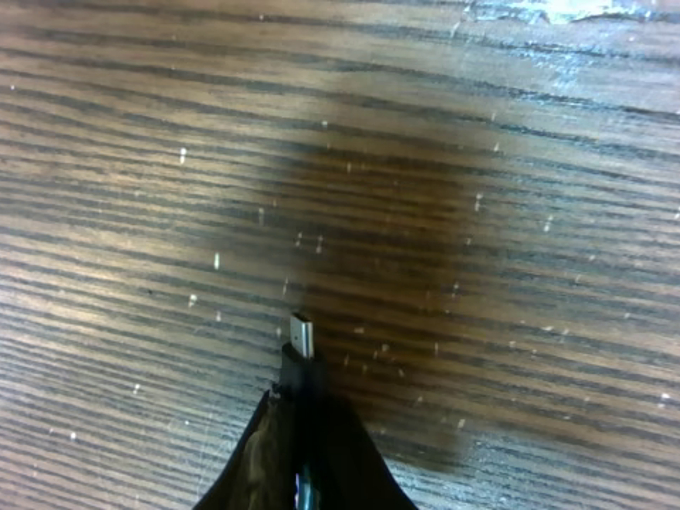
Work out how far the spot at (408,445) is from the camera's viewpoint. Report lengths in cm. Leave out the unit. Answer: 9.6
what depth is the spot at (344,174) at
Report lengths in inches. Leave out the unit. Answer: 3.5
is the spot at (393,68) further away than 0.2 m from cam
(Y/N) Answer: N
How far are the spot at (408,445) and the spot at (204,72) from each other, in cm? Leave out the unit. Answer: 8.7
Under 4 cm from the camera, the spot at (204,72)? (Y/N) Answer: N
